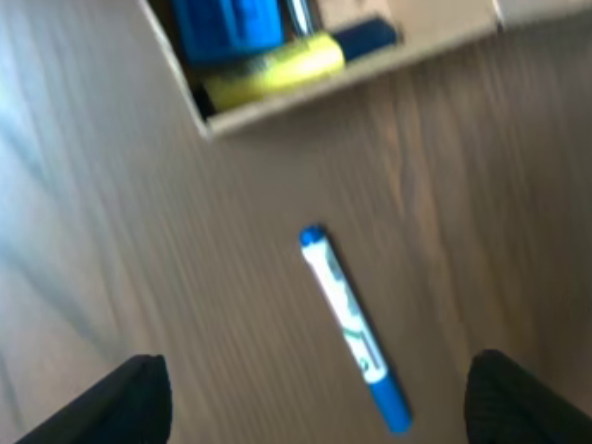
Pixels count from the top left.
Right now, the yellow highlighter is 9.2 inches from the gripper tips.
